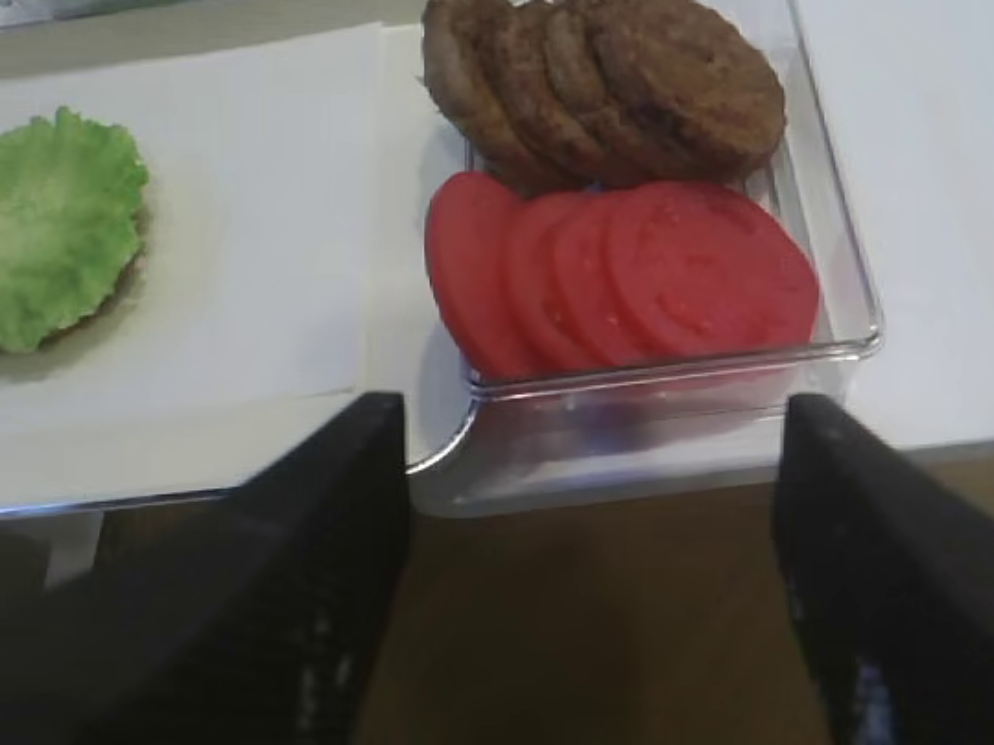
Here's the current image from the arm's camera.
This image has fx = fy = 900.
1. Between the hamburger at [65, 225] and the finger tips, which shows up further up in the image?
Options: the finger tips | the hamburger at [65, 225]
the hamburger at [65, 225]
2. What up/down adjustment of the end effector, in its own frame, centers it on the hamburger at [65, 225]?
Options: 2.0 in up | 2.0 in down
2.0 in down
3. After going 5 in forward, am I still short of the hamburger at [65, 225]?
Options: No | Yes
Yes
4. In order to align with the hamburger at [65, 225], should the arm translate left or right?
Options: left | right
left
